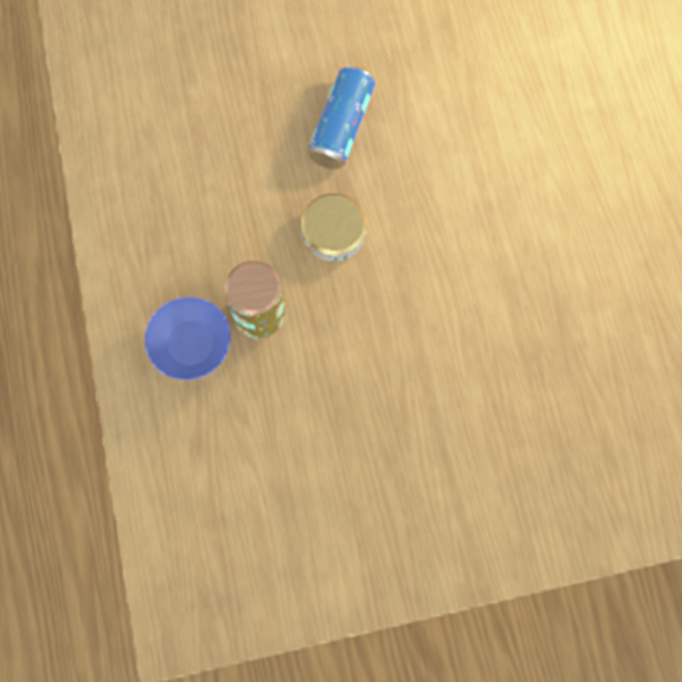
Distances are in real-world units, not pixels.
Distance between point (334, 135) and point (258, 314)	28.2 cm
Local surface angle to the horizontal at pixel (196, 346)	0 deg
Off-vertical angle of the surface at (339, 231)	90 deg
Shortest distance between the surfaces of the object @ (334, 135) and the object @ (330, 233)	4.1 cm
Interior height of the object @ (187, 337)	2.7 cm
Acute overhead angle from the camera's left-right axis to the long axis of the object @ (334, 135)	71 deg
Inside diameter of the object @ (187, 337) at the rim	10.3 cm
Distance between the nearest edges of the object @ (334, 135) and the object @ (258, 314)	18.7 cm
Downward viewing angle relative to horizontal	76 deg
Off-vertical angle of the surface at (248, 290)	90 deg
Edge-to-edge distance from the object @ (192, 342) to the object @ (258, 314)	0.9 cm
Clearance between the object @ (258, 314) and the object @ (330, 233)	7.2 cm
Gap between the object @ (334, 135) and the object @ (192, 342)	23.9 cm
